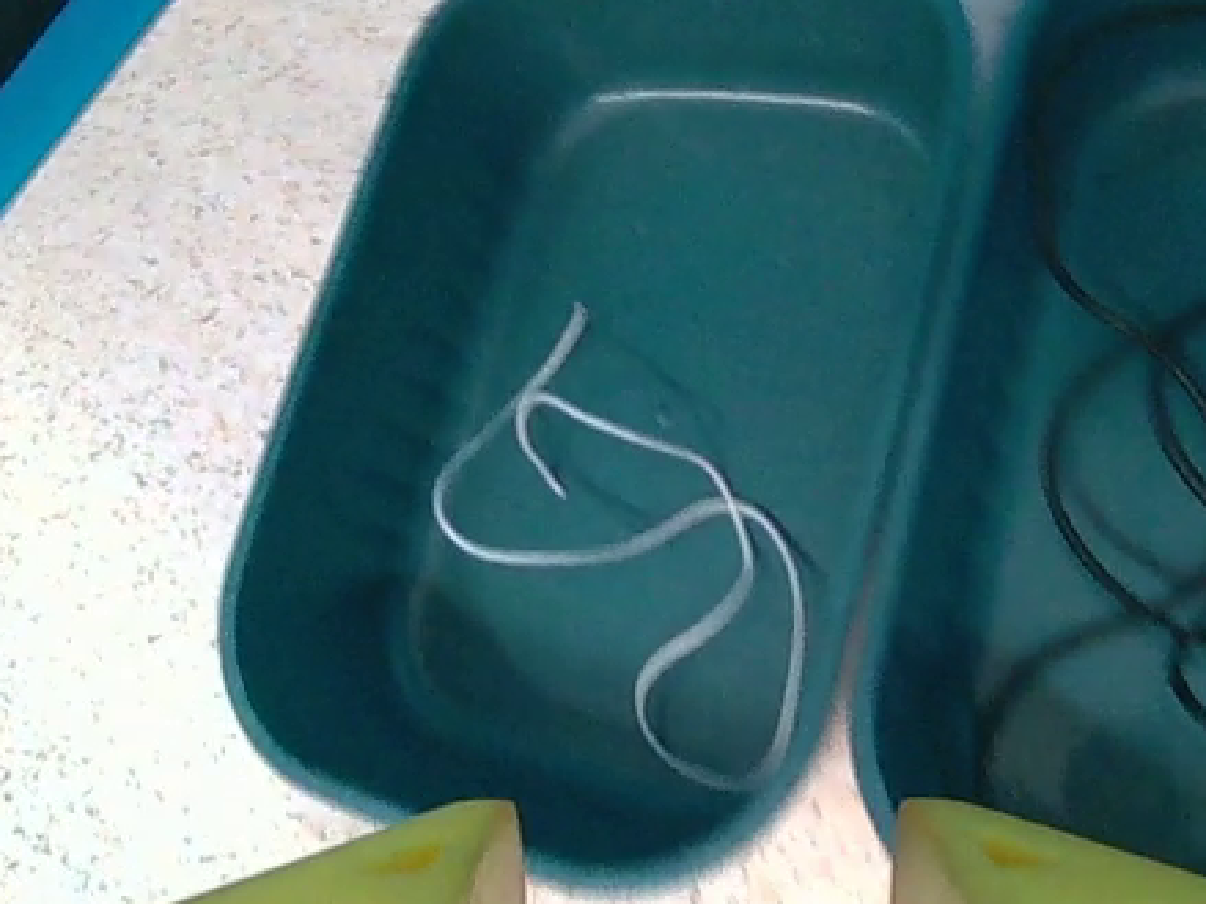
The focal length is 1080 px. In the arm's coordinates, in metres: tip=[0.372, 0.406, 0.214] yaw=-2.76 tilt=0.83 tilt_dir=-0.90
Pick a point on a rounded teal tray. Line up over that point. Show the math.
Rounded teal tray: at (331, 473)
Where the gripper would land: (940, 827)
Error right in the image ≈ -0.156 m
Error up in the image ≈ 0.096 m
Image right, in the arm's axes = (cos(yaw), sin(yaw)) = (cos(-2.76), sin(-2.76)) = (-0.928, -0.372)
Image up, in the arm's axes = (-sin(yaw), cos(yaw)) = (0.372, -0.928)
Move = error right * image right + error up * image up = -0.156 * (-0.928, -0.372) + 0.096 * (0.372, -0.928) = (0.180, -0.031) m
Target = tip + move = (0.372, 0.406) + (0.180, -0.031) = (0.552, 0.375) m
Length of the move = sqrt(0.180^2 + (-0.031)^2) = 0.183 m
Lined up to begin with (within 0.02 m)? 0.183 >= 0.02, so no
